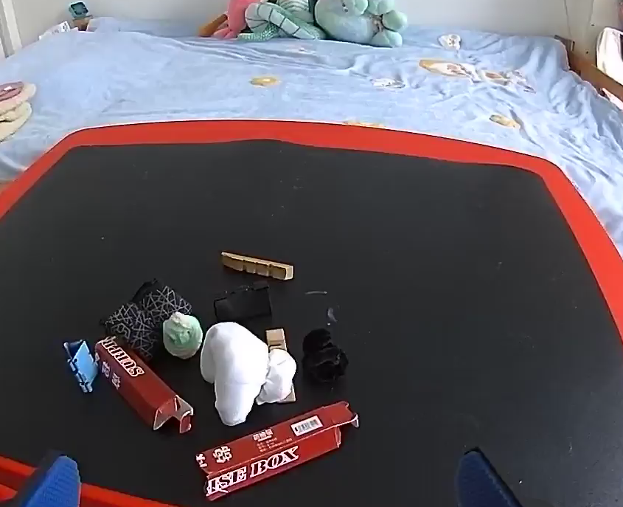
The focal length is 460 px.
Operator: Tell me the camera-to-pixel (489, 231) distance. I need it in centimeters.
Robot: approx. 42.2 centimetres
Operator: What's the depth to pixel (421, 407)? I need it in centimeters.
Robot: approx. 26.5 centimetres
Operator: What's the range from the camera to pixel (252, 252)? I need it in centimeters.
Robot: approx. 38.2 centimetres
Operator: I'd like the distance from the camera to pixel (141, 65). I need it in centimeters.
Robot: approx. 112.9 centimetres
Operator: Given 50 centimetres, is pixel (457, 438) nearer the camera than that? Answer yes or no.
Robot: yes
